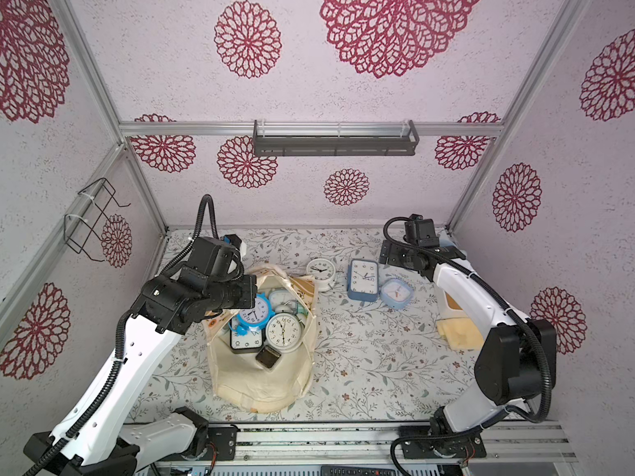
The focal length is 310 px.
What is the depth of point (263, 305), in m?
0.913
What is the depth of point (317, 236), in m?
1.212
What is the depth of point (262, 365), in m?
0.862
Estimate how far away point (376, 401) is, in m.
0.821
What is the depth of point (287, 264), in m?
1.125
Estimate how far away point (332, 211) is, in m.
1.234
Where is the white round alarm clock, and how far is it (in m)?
(322, 270), 1.044 m
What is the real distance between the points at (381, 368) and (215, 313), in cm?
54.5
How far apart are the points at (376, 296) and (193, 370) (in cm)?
60.9
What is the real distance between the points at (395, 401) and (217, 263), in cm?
63.9
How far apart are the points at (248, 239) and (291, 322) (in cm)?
43.2
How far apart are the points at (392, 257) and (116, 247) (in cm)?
83.9
